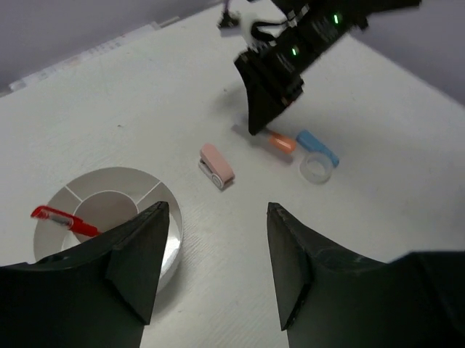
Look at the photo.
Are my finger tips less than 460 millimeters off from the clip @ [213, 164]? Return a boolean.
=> true
